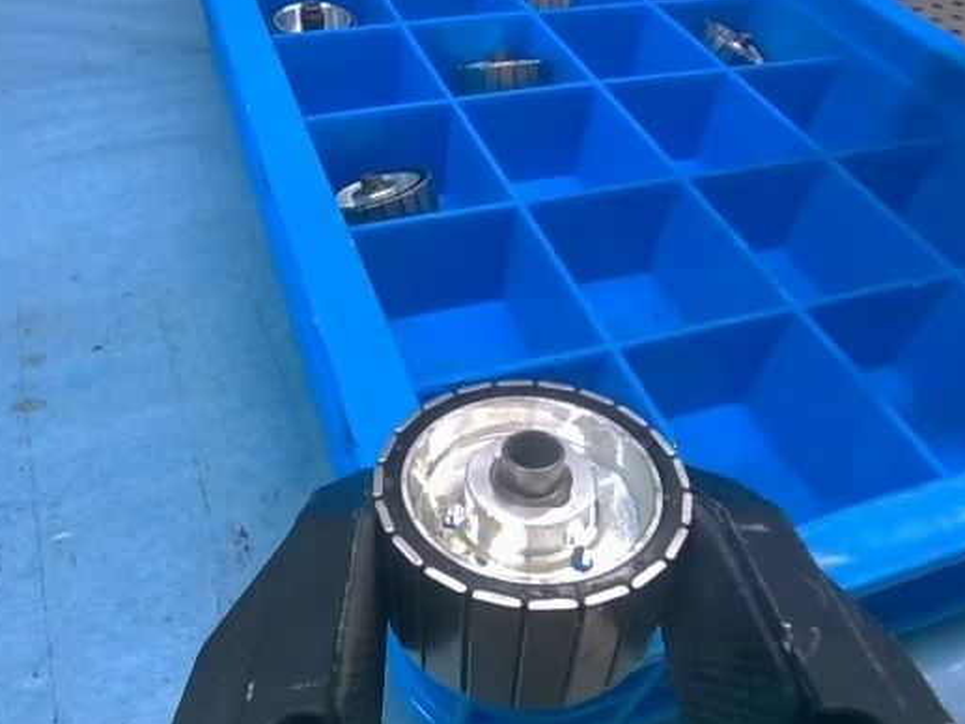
How wide should I open the fingers to get around the roller?
=> 3.3 centimetres
